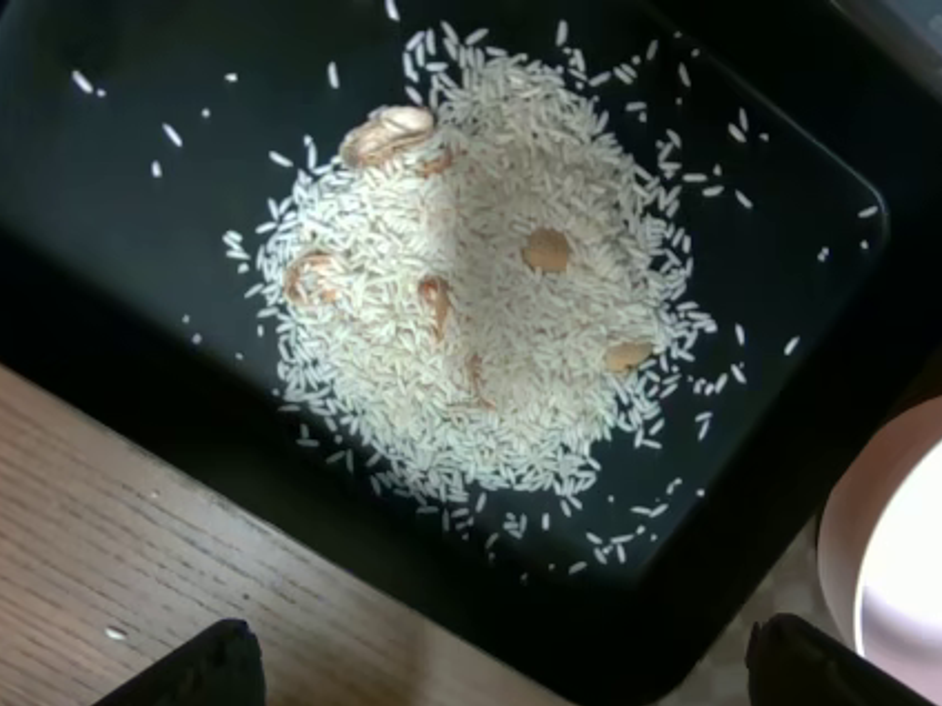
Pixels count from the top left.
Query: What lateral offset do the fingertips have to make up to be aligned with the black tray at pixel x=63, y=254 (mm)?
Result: left by 127 millimeters
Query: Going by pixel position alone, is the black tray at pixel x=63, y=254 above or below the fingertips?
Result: above
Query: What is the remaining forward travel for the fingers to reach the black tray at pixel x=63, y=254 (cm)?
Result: 13.4 centimeters
